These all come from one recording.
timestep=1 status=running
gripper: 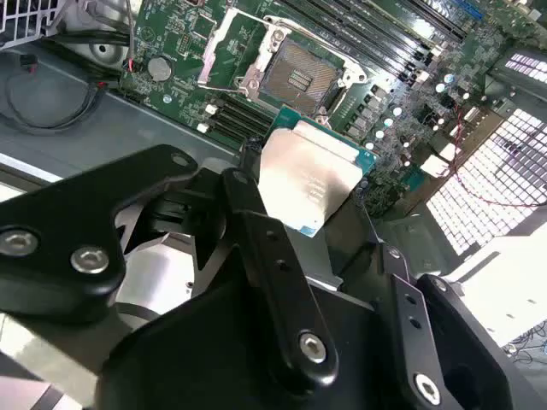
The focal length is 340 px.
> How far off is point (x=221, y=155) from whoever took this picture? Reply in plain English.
Relative to the camera, point (x=221, y=155) sits at a depth of 12.9 inches.
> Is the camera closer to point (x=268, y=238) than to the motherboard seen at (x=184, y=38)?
Yes
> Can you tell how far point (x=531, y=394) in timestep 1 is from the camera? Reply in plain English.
The distance from the camera to point (x=531, y=394) in timestep 1 is 3.2 inches.
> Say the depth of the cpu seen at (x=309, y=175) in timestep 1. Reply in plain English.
The cpu seen at (x=309, y=175) in timestep 1 has a depth from the camera of 6.4 inches.
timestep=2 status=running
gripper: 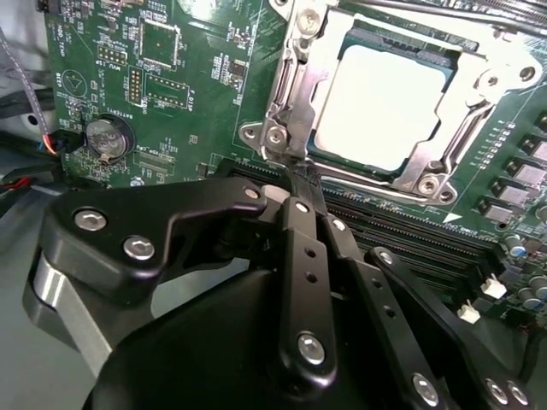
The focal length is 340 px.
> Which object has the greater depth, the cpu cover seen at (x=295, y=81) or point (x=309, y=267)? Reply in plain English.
In this photo, of the cpu cover seen at (x=295, y=81) and point (x=309, y=267), the more distant one is the cpu cover seen at (x=295, y=81).
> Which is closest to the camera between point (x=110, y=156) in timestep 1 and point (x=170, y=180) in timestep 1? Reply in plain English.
Of point (x=110, y=156) in timestep 1 and point (x=170, y=180) in timestep 1, nearest the camera position is point (x=170, y=180) in timestep 1.
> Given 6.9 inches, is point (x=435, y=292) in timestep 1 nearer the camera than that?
Yes
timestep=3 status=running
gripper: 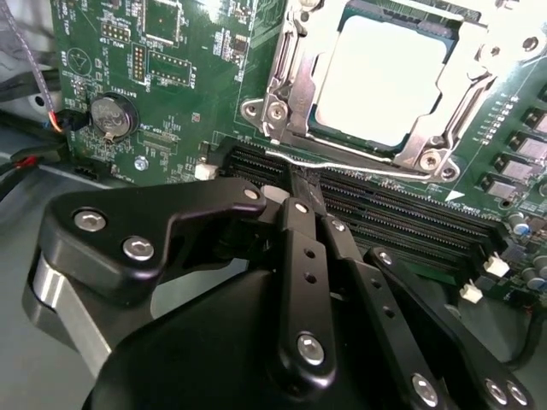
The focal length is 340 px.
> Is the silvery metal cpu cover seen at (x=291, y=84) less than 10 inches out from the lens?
Yes
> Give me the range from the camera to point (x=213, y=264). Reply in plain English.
The distance between the lens and point (x=213, y=264) is 4.4 inches.
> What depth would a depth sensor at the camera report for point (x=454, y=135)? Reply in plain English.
The image puts point (x=454, y=135) at a depth of 5.5 inches.
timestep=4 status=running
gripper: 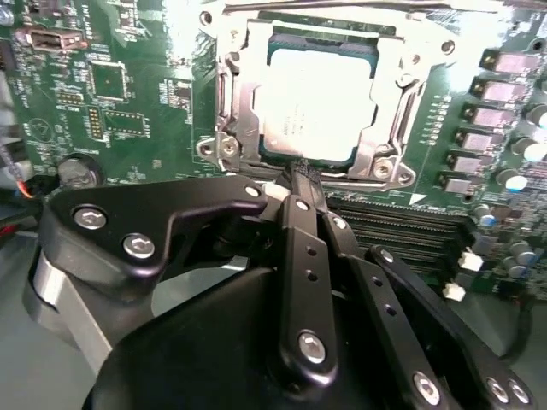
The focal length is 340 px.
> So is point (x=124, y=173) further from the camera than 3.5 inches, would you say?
Yes
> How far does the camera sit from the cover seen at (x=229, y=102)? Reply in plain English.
The cover seen at (x=229, y=102) lies at roughly 5.6 inches from the camera.
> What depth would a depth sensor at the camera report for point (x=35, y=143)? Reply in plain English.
Seen from the camera, point (x=35, y=143) lies at a depth of 6.8 inches.
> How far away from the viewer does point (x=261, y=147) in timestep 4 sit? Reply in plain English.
The camera sees point (x=261, y=147) in timestep 4 at a depth of 5.9 inches.
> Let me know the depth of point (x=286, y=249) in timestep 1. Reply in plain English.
Along the camera's viewing axis, point (x=286, y=249) in timestep 1 is 3.4 inches out.
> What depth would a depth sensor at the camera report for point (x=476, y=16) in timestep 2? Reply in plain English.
Looking through the camera, point (x=476, y=16) in timestep 2 is about 4.5 inches away.
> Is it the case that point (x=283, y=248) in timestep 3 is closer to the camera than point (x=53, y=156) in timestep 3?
Yes
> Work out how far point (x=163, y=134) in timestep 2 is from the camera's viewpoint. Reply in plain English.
Point (x=163, y=134) in timestep 2 lies at roughly 6.4 inches from the camera.
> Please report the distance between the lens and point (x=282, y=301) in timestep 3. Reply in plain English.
Seen from the camera, point (x=282, y=301) in timestep 3 lies at a depth of 2.9 inches.
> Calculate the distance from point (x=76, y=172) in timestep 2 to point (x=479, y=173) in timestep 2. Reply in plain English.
Straight-line distance, point (x=76, y=172) in timestep 2 to point (x=479, y=173) in timestep 2: 7.9 inches.
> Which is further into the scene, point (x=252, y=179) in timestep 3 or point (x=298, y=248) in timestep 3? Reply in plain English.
Of point (x=252, y=179) in timestep 3 and point (x=298, y=248) in timestep 3, the one farther from the camera is point (x=252, y=179) in timestep 3.
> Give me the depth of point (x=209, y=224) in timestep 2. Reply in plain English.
The distance from the camera to point (x=209, y=224) in timestep 2 is 4.0 inches.
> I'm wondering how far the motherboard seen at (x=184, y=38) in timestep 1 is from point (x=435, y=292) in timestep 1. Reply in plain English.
From point (x=435, y=292) in timestep 1 to the motherboard seen at (x=184, y=38) in timestep 1 it is 10.8 inches.
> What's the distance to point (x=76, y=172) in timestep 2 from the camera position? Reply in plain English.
The camera sees point (x=76, y=172) in timestep 2 at a depth of 7.2 inches.
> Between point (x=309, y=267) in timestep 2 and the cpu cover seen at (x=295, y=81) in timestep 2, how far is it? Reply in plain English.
distance from the cpu cover seen at (x=295, y=81) in timestep 2 to point (x=309, y=267) in timestep 2 is roughly 3.1 inches
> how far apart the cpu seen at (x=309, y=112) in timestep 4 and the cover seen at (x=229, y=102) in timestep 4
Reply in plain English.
The estimated distance from the cover seen at (x=229, y=102) in timestep 4 to the cpu seen at (x=309, y=112) in timestep 4 is 1.3 inches.
